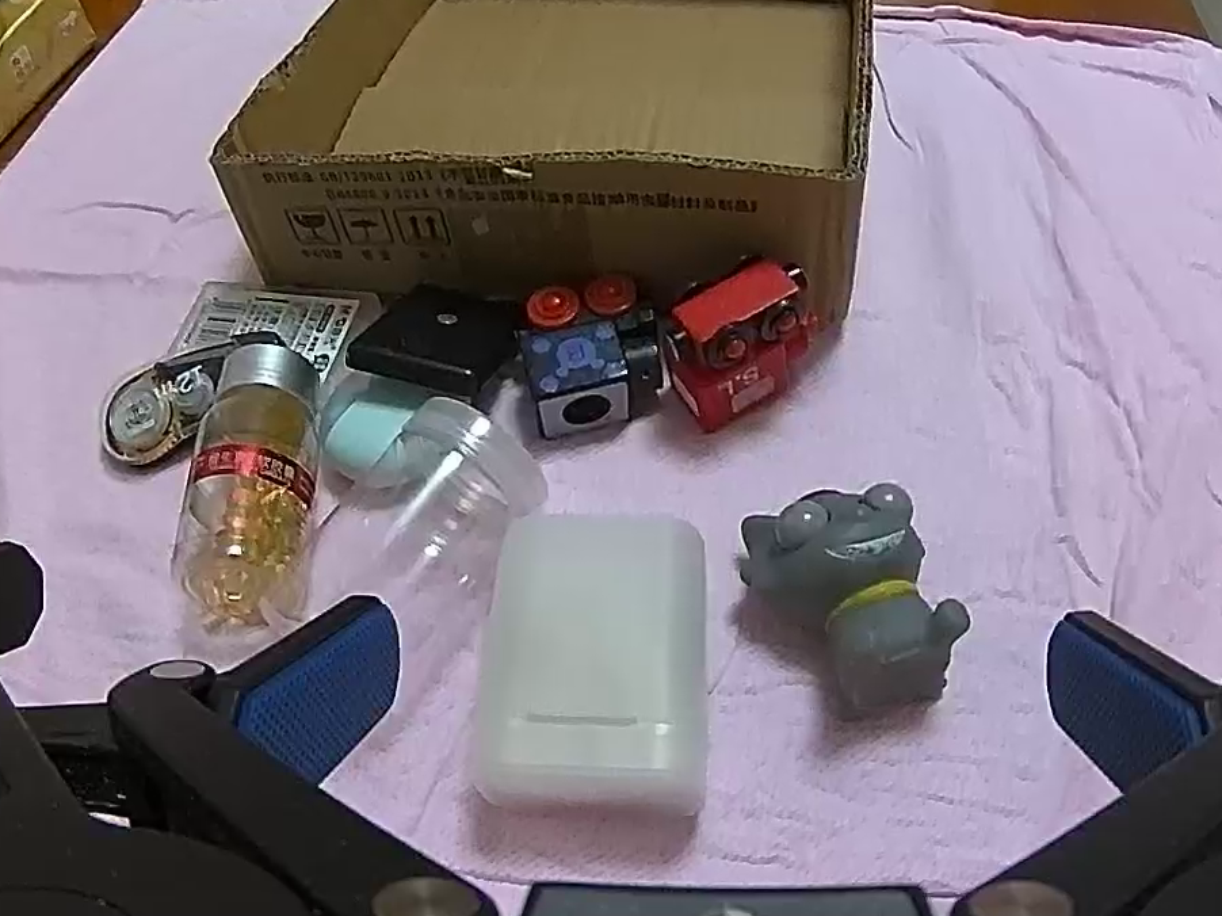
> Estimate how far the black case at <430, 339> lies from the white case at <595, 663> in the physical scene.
It comes to 14.5 centimetres.
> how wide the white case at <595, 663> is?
Around 6.6 centimetres, I'd say.
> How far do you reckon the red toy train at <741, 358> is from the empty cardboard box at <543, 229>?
Just about 8.8 centimetres.
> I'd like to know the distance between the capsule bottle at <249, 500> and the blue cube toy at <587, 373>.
My estimate is 12.4 centimetres.
